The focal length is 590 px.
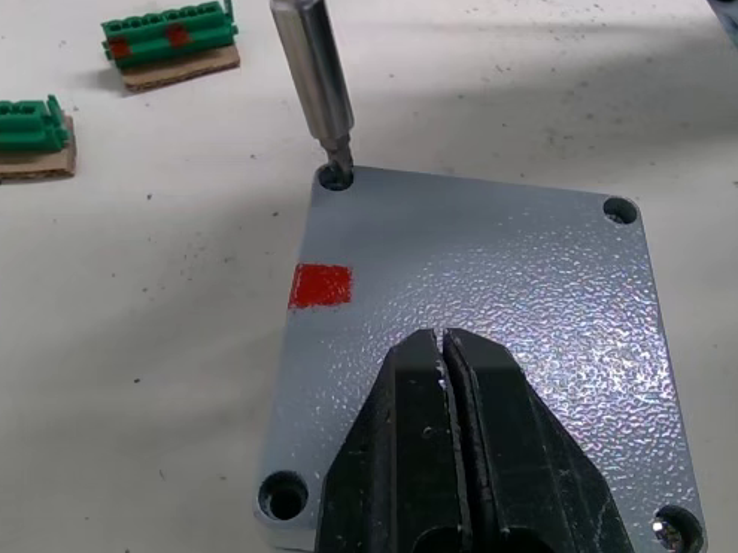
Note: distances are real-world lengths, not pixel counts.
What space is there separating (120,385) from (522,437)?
4.79 inches

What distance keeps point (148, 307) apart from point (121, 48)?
10.4 cm

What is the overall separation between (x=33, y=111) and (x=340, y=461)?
17.6 centimetres

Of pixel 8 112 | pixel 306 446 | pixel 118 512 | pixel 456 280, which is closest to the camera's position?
pixel 306 446

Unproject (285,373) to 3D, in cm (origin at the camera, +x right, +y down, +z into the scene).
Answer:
(-1.4, 1.7, 10.1)

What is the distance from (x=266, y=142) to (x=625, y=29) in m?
0.18

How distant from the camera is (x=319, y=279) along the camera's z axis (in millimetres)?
113

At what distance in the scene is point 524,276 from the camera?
113 mm

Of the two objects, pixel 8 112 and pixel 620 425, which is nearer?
pixel 620 425

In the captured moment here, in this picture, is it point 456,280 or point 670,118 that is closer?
point 456,280

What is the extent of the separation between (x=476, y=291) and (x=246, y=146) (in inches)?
5.16

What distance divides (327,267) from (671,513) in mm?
75

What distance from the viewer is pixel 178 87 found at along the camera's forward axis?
230mm

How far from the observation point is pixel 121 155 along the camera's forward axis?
0.21 metres

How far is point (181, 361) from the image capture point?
160 mm

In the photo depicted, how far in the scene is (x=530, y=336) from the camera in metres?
0.11

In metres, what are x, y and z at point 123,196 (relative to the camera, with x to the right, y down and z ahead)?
(-0.081, -0.026, 0.196)

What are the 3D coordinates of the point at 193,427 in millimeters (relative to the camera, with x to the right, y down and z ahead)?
(-45, 39, 149)

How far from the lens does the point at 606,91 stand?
0.24 metres

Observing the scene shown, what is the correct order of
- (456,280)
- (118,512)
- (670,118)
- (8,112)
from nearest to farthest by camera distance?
(456,280)
(118,512)
(8,112)
(670,118)

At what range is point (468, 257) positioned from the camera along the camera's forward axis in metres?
0.11

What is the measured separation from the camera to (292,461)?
8.8 centimetres

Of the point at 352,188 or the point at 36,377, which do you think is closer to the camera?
the point at 352,188
